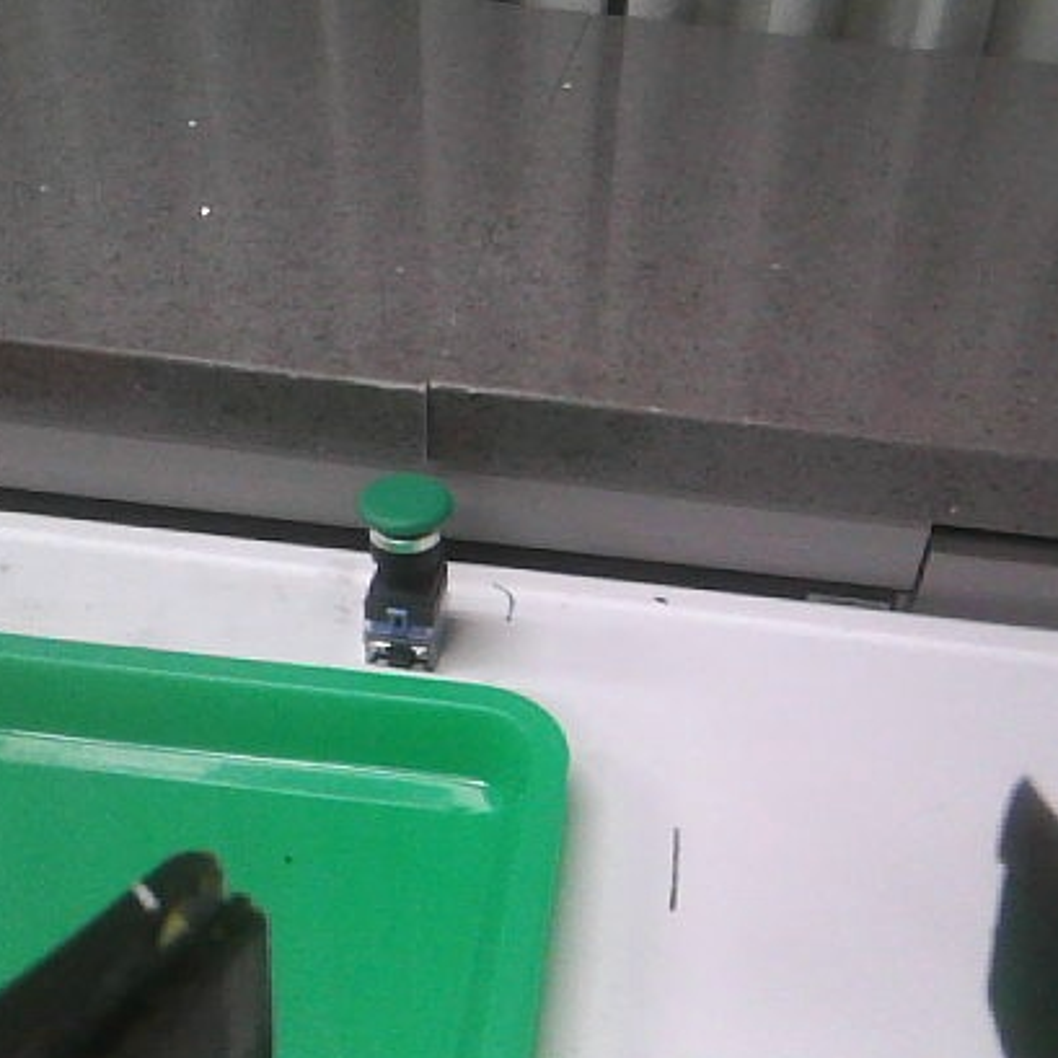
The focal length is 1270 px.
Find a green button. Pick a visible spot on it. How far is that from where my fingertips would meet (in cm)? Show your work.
Where the fingertips would meet: at (627, 935), depth ≈ 11.7 cm
Green button: at (404, 505), depth ≈ 50.3 cm
Ahead = object depth - fingertip depth = 50.3 - 11.7 = 38.6 cm
Right of the fingertips ≈ -7.8 cm
Down from the fingertips ≈ -6.4 cm
Straight-line distance = √(ahead² + right² + down²) = √(38.6² + (-7.8)² + (-6.4)²) = 39.9 cm
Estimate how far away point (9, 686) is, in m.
0.479
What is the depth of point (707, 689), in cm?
53.8
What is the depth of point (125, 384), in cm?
55.0
